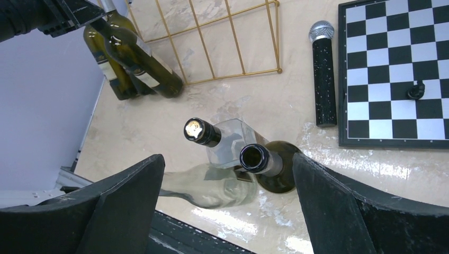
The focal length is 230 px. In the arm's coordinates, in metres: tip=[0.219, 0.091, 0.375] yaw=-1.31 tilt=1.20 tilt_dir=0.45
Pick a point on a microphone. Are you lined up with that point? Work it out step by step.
Microphone: at (320, 34)
Where the gripper would land if lowered vertically: (285, 191)
Offset right in the picture ~ 0.075 m
Offset up in the picture ~ 0.326 m
Picture right, in the arm's axes = (cos(yaw), sin(yaw)) = (cos(-1.31), sin(-1.31)) = (0.258, -0.966)
Picture up, in the arm's axes = (-sin(yaw), cos(yaw)) = (0.966, 0.258)
Move = offset right * picture right + offset up * picture up = 0.075 * (0.258, -0.966) + 0.326 * (0.966, 0.258) = (0.334, 0.012) m
New position = tip + move = (0.219, 0.091) + (0.334, 0.012) = (0.553, 0.103) m
Distance to move = sqrt(0.334**2 + 0.012**2) = 0.334 m
Lined up (within 0.02 m)? 0.334 >= 0.02, so no
